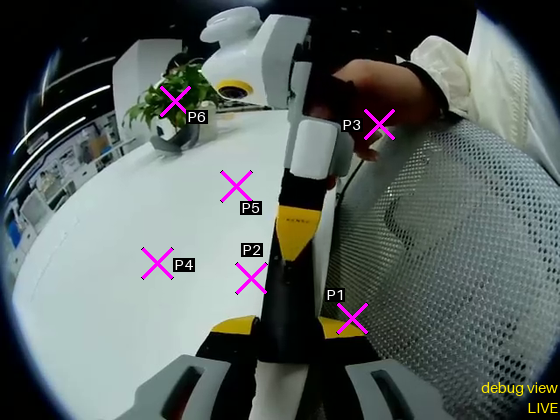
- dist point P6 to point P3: 611 mm.
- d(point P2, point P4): 111 mm.
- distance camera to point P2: 154 mm.
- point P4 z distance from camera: 162 mm.
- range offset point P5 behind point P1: 141 mm.
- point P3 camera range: 115 mm.
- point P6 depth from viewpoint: 407 mm.
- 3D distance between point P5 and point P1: 242 mm.
